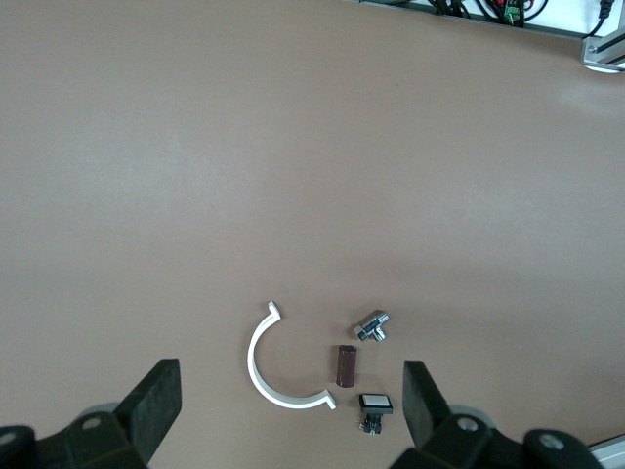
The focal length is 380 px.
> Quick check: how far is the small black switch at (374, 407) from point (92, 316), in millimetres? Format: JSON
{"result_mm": 472}
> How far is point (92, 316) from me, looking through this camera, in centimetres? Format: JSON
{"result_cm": 59.5}
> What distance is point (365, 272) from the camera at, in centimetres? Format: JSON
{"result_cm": 61.8}
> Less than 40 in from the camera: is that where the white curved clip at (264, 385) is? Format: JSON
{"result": true}
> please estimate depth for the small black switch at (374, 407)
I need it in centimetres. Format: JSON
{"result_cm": 60.4}
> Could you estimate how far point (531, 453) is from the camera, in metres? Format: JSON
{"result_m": 0.094}
